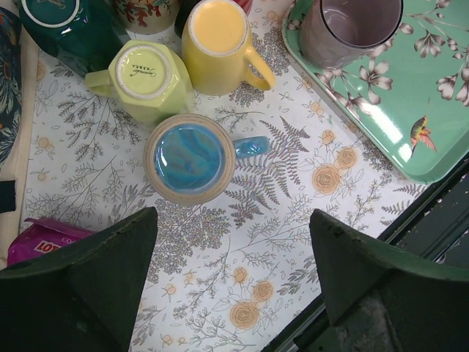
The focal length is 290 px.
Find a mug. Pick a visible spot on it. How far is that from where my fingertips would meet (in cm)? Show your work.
Where the fingertips would meet: at (231, 215), depth ≈ 14.9 cm
Mug: at (191, 154), depth ≈ 25.8 cm
Ahead = object depth - fingertip depth = 25.8 - 14.9 = 10.9 cm
Right of the fingertips ≈ -3.8 cm
Down from the fingertips ≈ -4.1 cm
Distance = √(ahead² + right² + down²) = √(10.9² + (-3.8)² + (-4.1)²) = 12.2 cm
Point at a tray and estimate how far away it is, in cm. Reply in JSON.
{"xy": [404, 91], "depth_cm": 39.0}
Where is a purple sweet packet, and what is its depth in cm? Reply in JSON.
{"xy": [47, 235], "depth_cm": 30.5}
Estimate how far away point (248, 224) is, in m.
0.382
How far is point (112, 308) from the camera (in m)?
0.096
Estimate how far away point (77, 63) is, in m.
0.289
